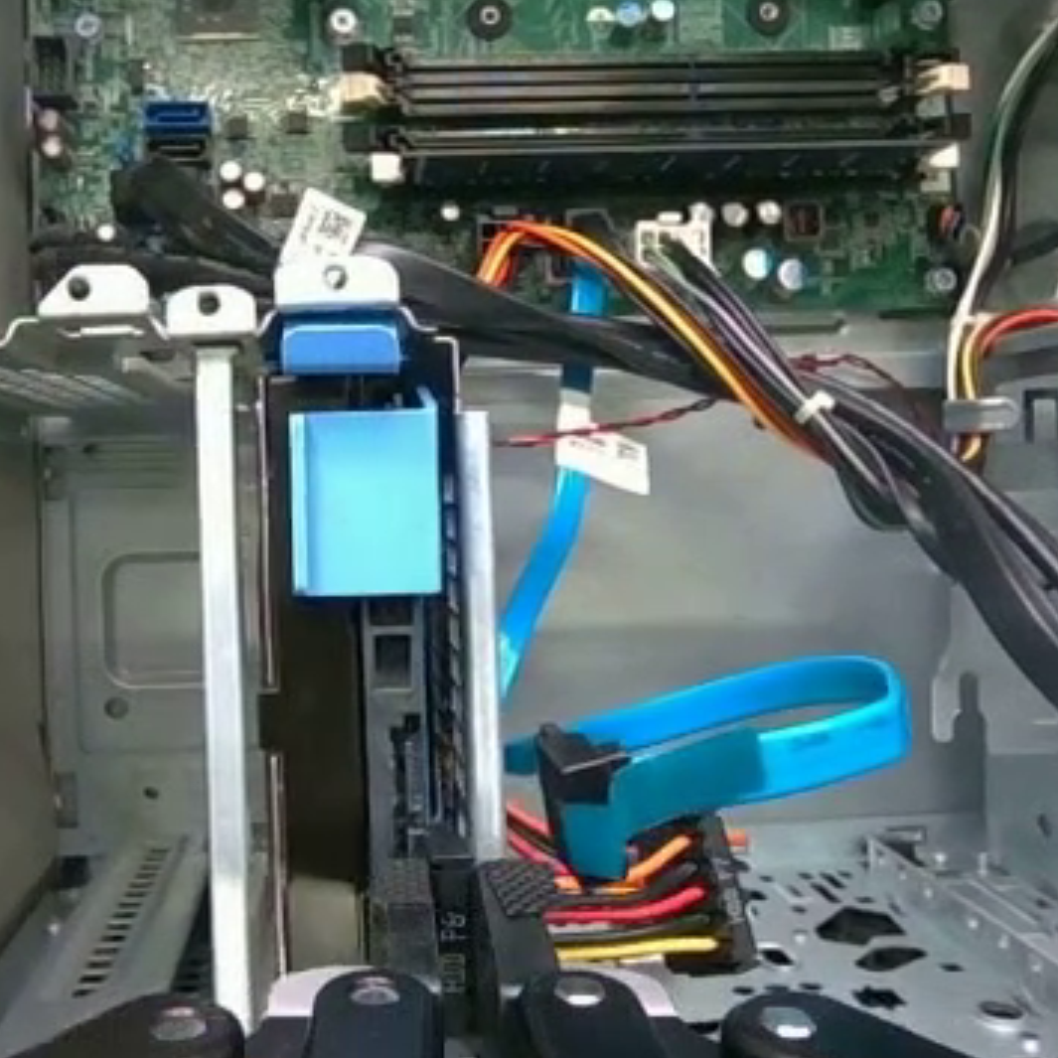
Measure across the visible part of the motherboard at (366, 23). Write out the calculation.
Physical size: about 24.3 cm
Endpoints: (34, 23), (949, 23)
Apparent size = 949 - 34 = 915 px
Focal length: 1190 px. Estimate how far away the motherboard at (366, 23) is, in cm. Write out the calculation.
Depth = focal length * physical size / apparent size = 1190 * 24.3 / 915 = 31.6 cm
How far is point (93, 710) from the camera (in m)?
0.318
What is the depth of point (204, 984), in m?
0.227
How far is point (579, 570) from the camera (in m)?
0.330
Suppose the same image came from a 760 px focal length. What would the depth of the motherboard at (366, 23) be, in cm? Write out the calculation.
Depth = focal length * physical size / apparent size = 760 * 24.3 / 915 = 20.2 cm
